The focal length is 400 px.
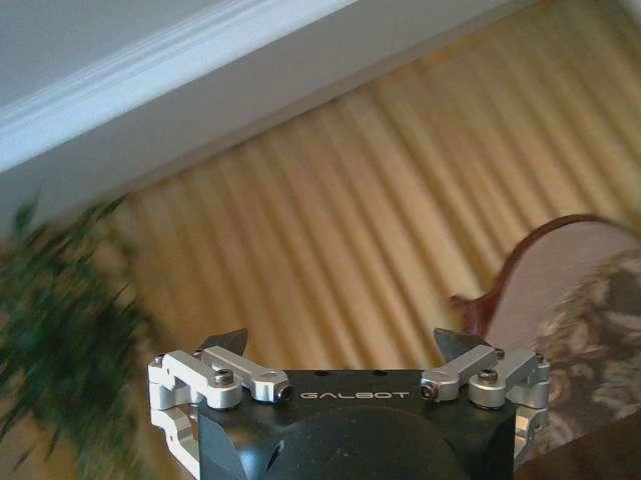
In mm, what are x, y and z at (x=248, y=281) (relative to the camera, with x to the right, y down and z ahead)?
(-302, 153, 1622)

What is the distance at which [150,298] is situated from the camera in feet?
5.399

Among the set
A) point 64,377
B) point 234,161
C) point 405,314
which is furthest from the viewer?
point 234,161

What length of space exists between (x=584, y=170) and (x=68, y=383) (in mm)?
1979

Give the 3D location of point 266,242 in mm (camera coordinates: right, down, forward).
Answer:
(-233, -8, 1658)

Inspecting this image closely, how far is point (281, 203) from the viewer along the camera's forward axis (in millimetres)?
1683

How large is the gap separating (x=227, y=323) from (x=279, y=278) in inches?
10.94

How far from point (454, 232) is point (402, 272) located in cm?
26.5

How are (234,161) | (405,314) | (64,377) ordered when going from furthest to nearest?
(234,161)
(405,314)
(64,377)

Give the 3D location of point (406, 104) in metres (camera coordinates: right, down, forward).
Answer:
(0.357, -0.599, 1.684)

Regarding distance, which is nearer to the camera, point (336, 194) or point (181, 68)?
point (181, 68)

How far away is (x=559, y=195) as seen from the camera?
1.597m

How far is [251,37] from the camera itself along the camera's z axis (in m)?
1.107

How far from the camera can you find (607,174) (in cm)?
159.4

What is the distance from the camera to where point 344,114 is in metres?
1.711

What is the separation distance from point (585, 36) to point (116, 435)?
7.700ft

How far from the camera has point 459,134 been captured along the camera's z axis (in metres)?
1.658

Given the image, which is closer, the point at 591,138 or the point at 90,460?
the point at 90,460

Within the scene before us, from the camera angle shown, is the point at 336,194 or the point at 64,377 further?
the point at 336,194

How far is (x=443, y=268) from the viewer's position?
156.1 cm

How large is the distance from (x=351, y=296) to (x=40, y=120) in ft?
3.860

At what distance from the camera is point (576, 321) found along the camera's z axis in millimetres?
998

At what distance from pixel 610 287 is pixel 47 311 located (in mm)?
1534
